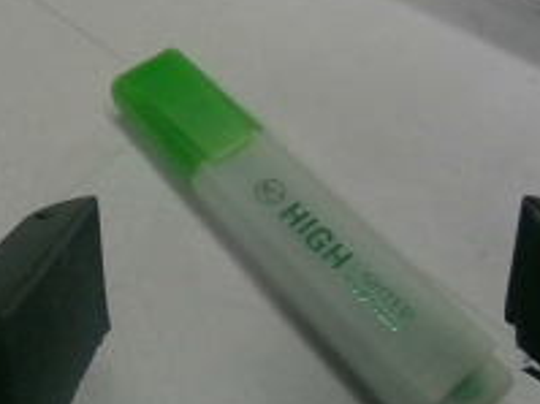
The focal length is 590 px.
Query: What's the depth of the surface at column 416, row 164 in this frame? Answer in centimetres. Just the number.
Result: 16.3
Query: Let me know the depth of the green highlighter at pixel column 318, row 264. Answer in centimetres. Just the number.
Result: 13.0
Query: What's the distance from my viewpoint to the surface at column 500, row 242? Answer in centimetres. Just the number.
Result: 15.0
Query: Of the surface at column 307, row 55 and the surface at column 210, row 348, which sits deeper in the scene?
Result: surface at column 307, row 55
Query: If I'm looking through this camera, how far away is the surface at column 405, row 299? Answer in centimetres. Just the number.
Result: 12.4
